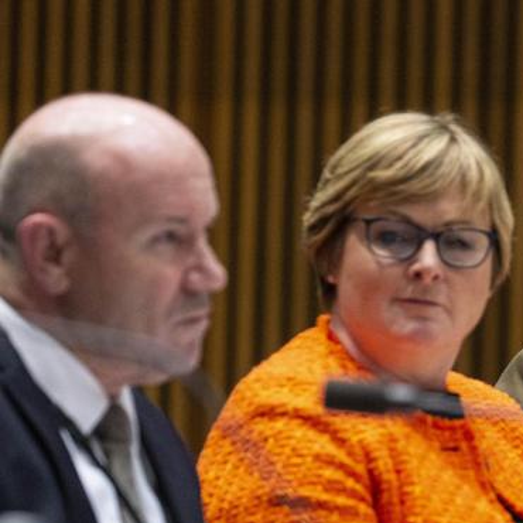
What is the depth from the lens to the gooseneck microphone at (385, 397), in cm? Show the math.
Edge pixels: (323, 393), (461, 402)
Actual span across the view ≈ 10.7 cm
Span in the image = sqrt((461 - 323)^2 + (402 - 393)^2) = 138 px
Focal length ≈ 6320 px
Distance from the camera = focal length * actual span / span in the image = 6320 * 10.7 / 138 = 490.0 cm
